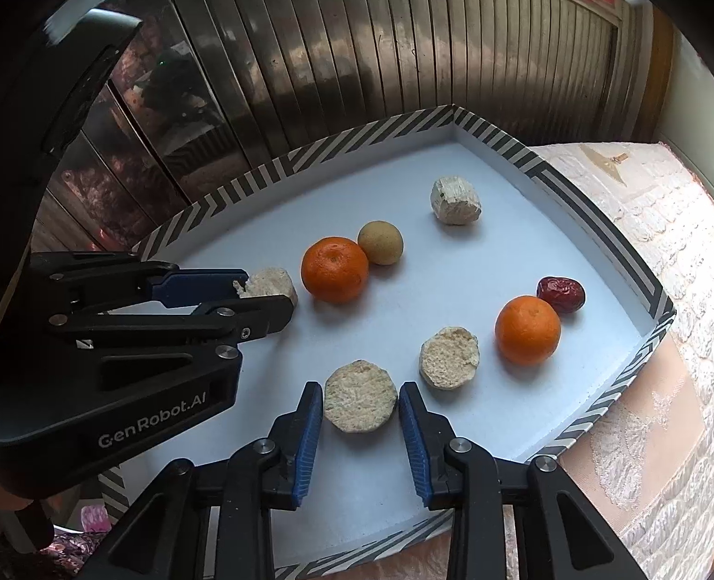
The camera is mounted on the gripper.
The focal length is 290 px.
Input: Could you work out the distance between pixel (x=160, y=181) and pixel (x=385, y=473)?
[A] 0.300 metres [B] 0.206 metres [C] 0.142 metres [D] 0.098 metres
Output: [A]
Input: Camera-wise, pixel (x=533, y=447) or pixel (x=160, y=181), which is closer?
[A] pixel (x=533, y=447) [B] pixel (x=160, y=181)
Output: [A]
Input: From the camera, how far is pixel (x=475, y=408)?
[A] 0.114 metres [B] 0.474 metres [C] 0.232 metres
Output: [A]
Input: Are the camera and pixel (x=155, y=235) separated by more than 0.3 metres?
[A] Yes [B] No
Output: [B]
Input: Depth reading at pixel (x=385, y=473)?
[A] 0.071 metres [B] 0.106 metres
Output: [B]
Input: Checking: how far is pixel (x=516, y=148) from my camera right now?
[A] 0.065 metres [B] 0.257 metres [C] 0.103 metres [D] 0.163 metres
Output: [D]
